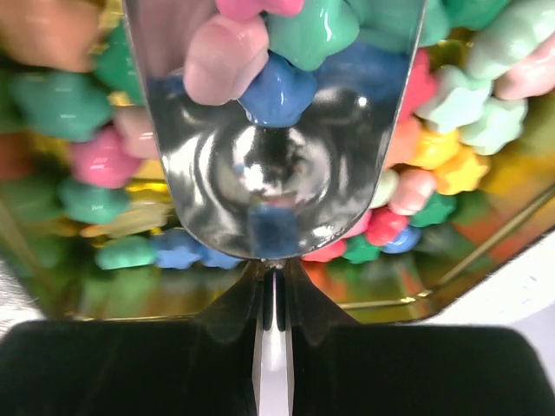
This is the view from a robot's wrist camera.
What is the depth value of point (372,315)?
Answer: approximately 19.8 cm
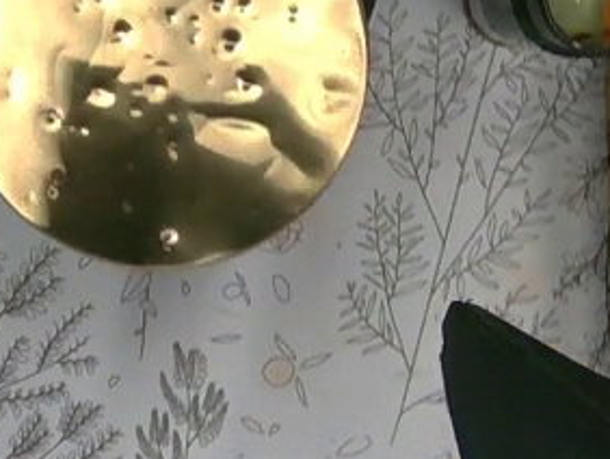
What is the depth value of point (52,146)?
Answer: approximately 16.4 cm
